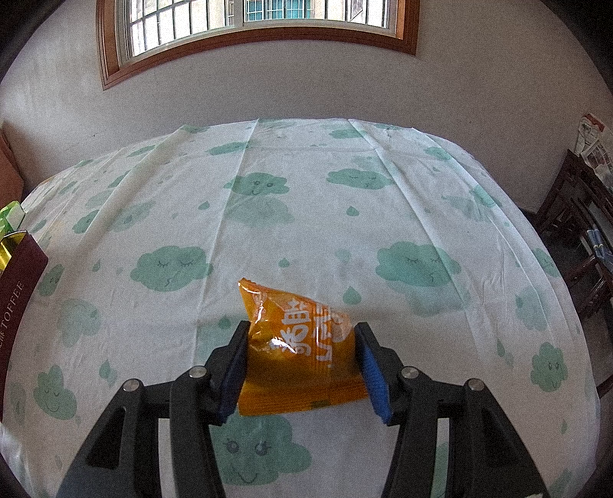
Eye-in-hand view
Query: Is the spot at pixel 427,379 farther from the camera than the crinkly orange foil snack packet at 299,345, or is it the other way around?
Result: crinkly orange foil snack packet at 299,345
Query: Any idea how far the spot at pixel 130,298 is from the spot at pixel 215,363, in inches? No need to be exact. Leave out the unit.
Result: 4
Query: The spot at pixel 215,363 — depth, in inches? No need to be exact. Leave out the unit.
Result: 3
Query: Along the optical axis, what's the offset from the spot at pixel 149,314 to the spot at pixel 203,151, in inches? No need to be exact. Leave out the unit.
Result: 6
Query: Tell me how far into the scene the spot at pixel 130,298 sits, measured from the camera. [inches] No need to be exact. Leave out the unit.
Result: 5
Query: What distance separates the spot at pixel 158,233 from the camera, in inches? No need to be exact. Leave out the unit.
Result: 7
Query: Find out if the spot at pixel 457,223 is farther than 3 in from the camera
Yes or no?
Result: yes
